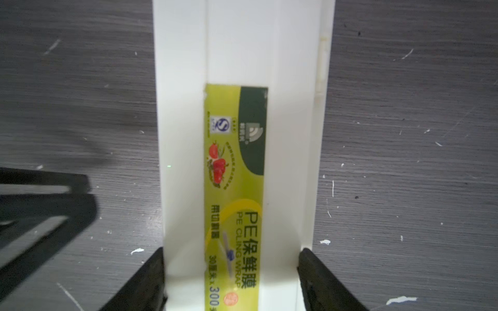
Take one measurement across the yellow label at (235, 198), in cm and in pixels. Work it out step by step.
Real span ≈ 2.7 cm
Opposite edges: (204, 197), (262, 199)
Span in the image = √((262 - 204)² + (199 - 197)²) = 58 px
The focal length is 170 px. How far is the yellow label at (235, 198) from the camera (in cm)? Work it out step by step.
Depth = focal length · real span / span in the image = 170 · 2.7 / 58 = 7.9 cm
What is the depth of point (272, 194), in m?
0.085
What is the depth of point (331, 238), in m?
0.186
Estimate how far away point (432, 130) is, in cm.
16.6
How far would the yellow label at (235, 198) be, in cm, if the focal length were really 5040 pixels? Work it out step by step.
Depth = focal length · real span / span in the image = 5040 · 2.7 / 58 = 234.6 cm
